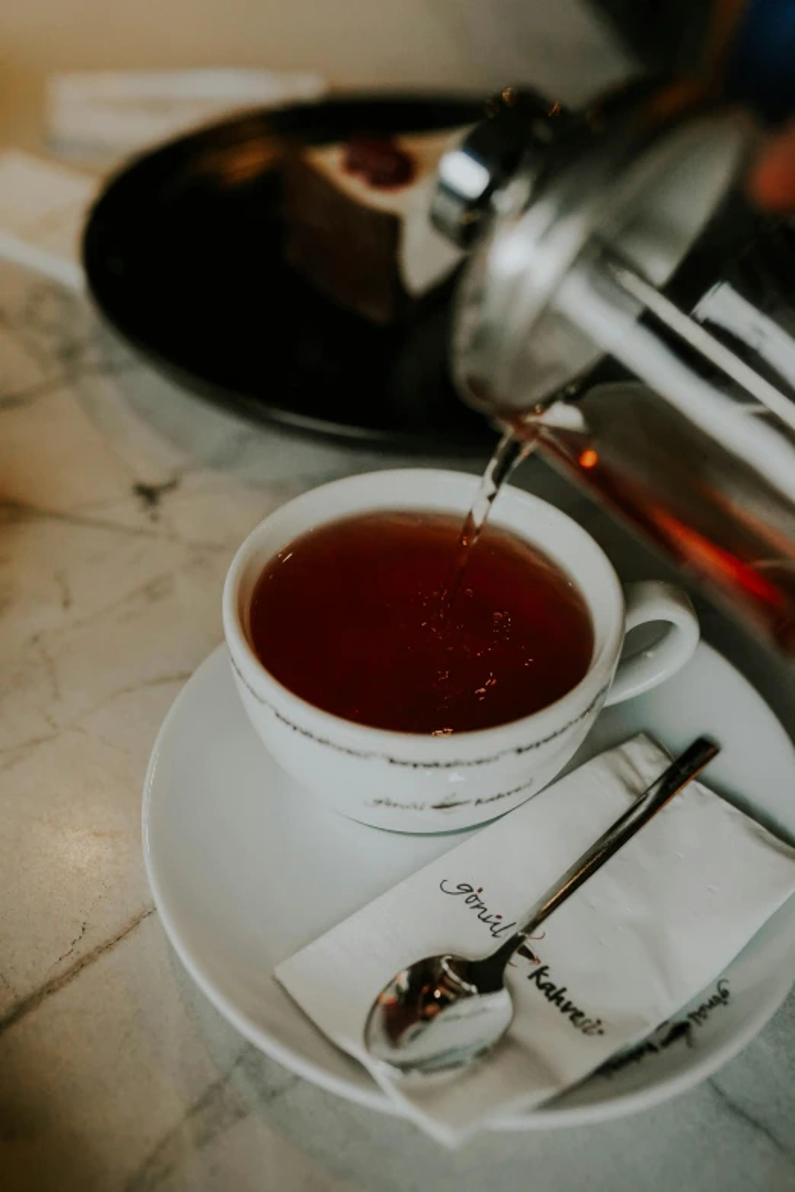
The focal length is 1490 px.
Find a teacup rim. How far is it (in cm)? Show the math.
Pixel: (396, 736)
Edges: (223, 611), (622, 638)
Size in pixels = √((622 − 223)² + (638 − 611)²) = 400 px
Real size ≈ 9.5 cm
Distance from the camera = focal length × real size ÷ size in pixels = 1490 × 9.5 ÷ 400 = 35.4 cm
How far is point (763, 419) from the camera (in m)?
0.372
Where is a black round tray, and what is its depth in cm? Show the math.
Pixel: (253, 300)
Edges: (131, 163), (482, 452)
Size in pixels = √((482 − 131)² + (452 − 163)²) = 455 px
Real size ≈ 17.9 cm
Distance from the camera = focal length × real size ÷ size in pixels = 1490 × 17.9 ÷ 455 = 58.6 cm
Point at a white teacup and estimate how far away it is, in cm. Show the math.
Pixel: (457, 757)
Edges: (247, 702), (695, 629)
Size in pixels = √((695 − 247)² + (702 − 629)²) = 454 px
Real size ≈ 11.1 cm
Distance from the camera = focal length × real size ÷ size in pixels = 1490 × 11.1 ÷ 454 = 36.4 cm
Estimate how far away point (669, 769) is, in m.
0.396
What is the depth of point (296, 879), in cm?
37.3
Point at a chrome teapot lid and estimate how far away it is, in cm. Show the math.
Pixel: (573, 233)
Edges: (457, 379), (689, 111)
Size in pixels = √((689 − 457)² + (379 − 111)²) = 354 px
Real size ≈ 8.1 cm
Distance from the camera = focal length × real size ÷ size in pixels = 1490 × 8.1 ÷ 354 = 34.1 cm
